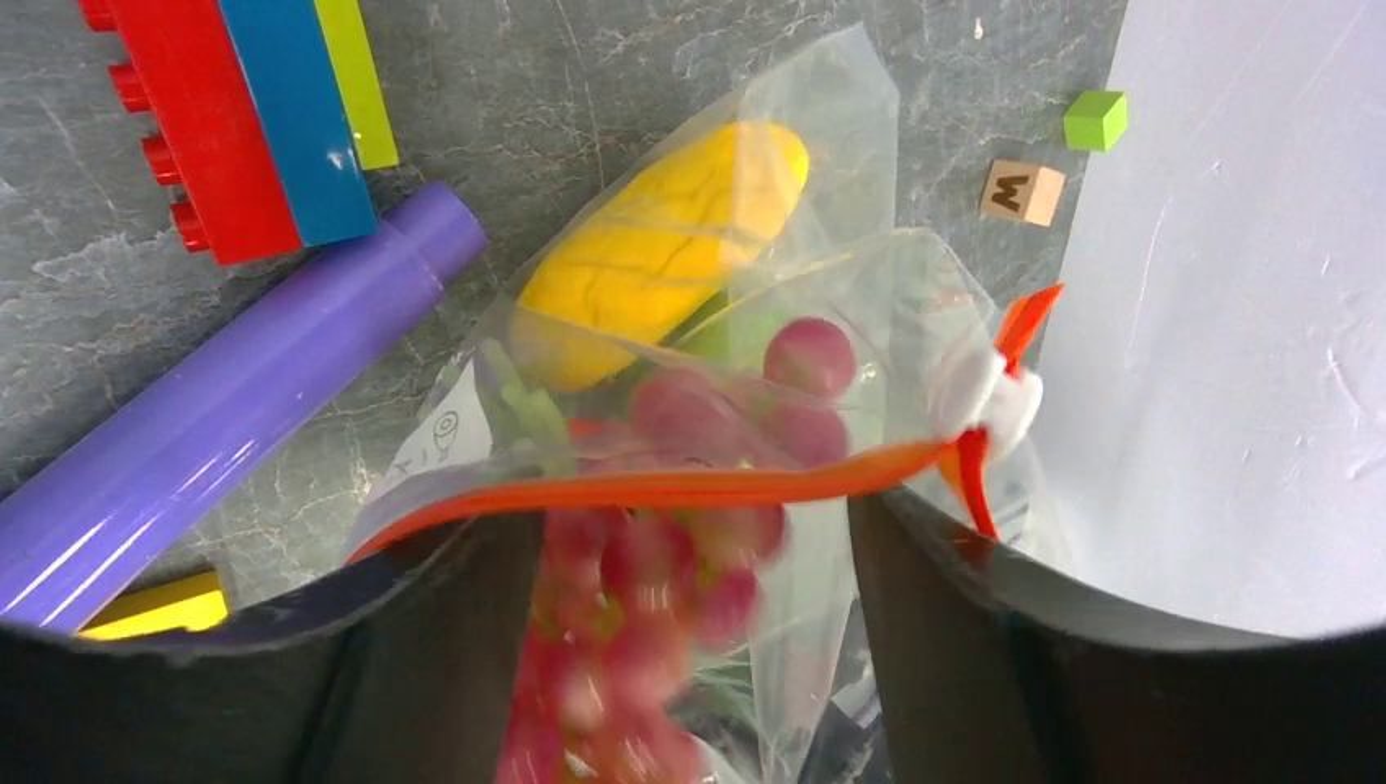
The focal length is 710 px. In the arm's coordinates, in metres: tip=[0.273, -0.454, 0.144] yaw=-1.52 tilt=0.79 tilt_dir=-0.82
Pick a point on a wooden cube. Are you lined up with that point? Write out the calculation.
Wooden cube: pixel (1020, 191)
Where the gripper would land if it went straight down: (470, 334)
Offset right in the image ~ 0.302 m
Offset up in the image ~ 0.024 m
Image right, in the arm's axes = (cos(yaw), sin(yaw)) = (cos(-1.52), sin(-1.52)) = (0.051, -0.999)
Image up, in the arm's axes = (-sin(yaw), cos(yaw)) = (0.999, 0.051)
Move = offset right * image right + offset up * image up = 0.302 * (0.051, -0.999) + 0.024 * (0.999, 0.051) = (0.039, -0.300) m
Goal = tip + move = (0.273, -0.454) + (0.039, -0.300) = (0.312, -0.754) m
Distance to move = sqrt(0.039**2 + (-0.300)**2) = 0.303 m
Lined up (within 0.02 m)? 0.303 >= 0.02, so no
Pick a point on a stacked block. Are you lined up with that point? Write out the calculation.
Stacked block: pixel (245, 113)
Where the gripper would land if it went straight down: (470, 334)
Offset right in the image ~ -0.054 m
Offset up in the image ~ 0.072 m
Image right, in the arm's axes = (cos(yaw), sin(yaw)) = (cos(-1.52), sin(-1.52)) = (0.051, -0.999)
Image up, in the arm's axes = (-sin(yaw), cos(yaw)) = (0.999, 0.051)
Move = offset right * image right + offset up * image up = -0.054 * (0.051, -0.999) + 0.072 * (0.999, 0.051) = (0.069, 0.058) m
Goal = tip + move = (0.273, -0.454) + (0.069, 0.058) = (0.342, -0.396) m
Distance to move = sqrt(0.069**2 + 0.058**2) = 0.090 m
Lined up (within 0.02 m)? 0.090 >= 0.02, so no
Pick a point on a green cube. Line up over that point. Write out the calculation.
Green cube: pixel (1094, 120)
Where the gripper would land if it went straight down: (470, 334)
Offset right in the image ~ 0.373 m
Offset up in the image ~ 0.059 m
Image right, in the arm's axes = (cos(yaw), sin(yaw)) = (cos(-1.52), sin(-1.52)) = (0.051, -0.999)
Image up, in the arm's axes = (-sin(yaw), cos(yaw)) = (0.999, 0.051)
Move = offset right * image right + offset up * image up = 0.373 * (0.051, -0.999) + 0.059 * (0.999, 0.051) = (0.078, -0.370) m
Goal = tip + move = (0.273, -0.454) + (0.078, -0.370) = (0.351, -0.824) m
Distance to move = sqrt(0.078**2 + (-0.370)**2) = 0.378 m
Lined up before the move (within 0.02 m)? 0.378 >= 0.02, so no
